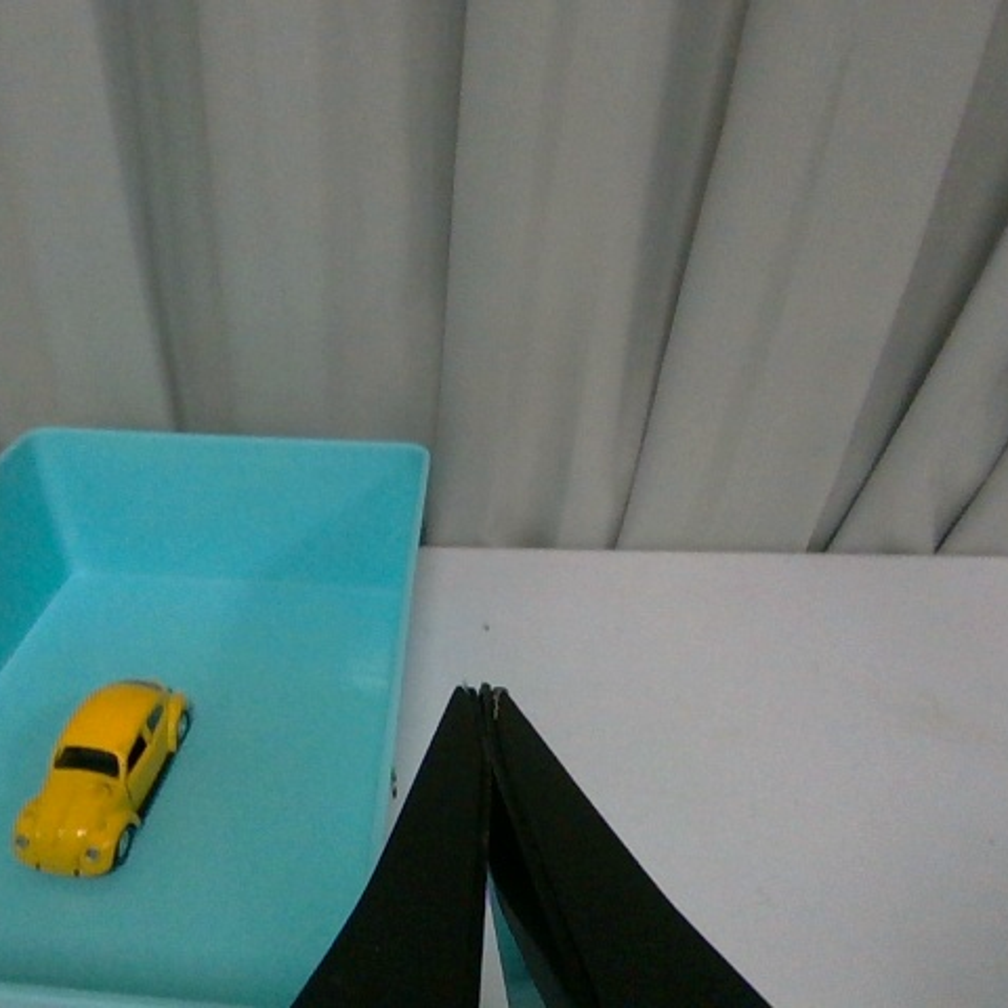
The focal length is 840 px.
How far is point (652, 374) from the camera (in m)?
0.496
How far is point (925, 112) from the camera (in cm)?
39.5
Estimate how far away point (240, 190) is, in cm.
43.1
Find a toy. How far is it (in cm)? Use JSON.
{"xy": [120, 740], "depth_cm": 36.7}
